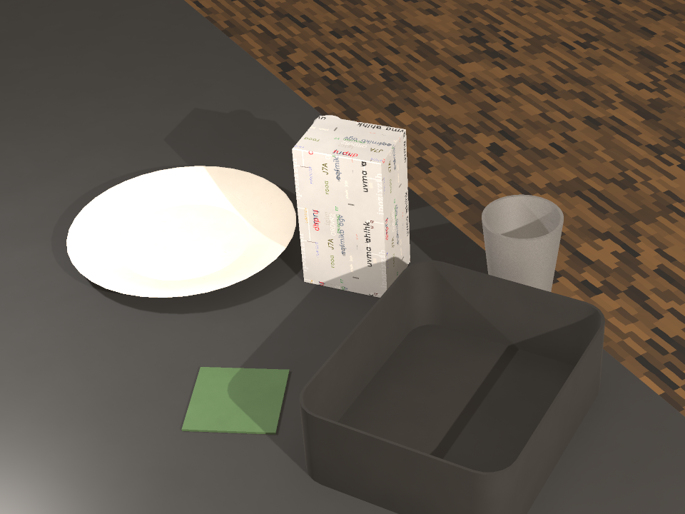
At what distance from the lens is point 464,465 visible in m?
1.139

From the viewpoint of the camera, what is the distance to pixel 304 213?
1.315 meters

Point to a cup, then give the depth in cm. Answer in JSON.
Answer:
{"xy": [520, 253], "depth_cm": 122.5}

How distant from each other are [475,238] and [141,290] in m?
1.348

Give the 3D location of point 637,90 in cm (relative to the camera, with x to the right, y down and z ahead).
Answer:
(68.0, -38.4, 304.3)

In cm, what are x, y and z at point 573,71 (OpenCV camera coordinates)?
(54.7, -43.9, 313.2)

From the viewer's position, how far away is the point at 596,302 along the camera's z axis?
95.28 inches

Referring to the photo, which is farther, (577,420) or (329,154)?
(329,154)

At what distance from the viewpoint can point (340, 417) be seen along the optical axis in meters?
1.195

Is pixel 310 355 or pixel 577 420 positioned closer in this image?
pixel 577 420

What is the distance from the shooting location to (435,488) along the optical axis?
1.059 m

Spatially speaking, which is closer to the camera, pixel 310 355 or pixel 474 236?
pixel 310 355

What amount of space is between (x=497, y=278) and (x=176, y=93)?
0.650 m

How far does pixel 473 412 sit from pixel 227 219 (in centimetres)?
40.9

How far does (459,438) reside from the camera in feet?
3.823

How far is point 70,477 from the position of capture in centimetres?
115.7

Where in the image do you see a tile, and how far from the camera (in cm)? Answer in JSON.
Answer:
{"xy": [236, 400], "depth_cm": 122.3}

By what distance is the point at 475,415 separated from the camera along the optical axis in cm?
118.8

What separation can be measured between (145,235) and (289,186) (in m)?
0.179
